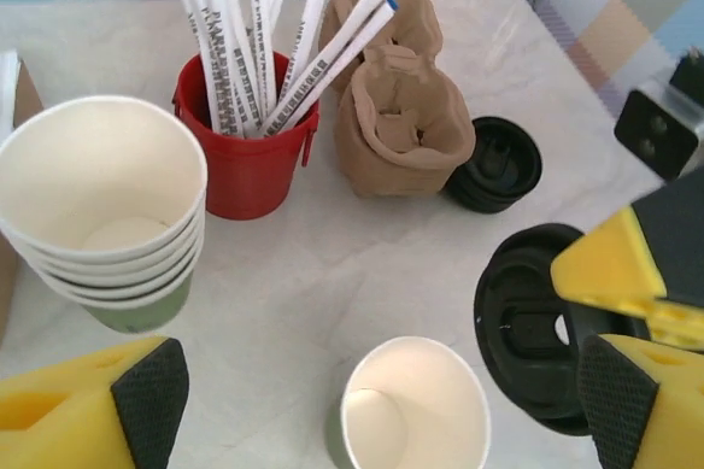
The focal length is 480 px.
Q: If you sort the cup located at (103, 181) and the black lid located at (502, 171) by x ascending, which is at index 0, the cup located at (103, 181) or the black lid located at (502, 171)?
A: the cup
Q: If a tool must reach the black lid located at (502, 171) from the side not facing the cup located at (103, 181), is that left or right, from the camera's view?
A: right
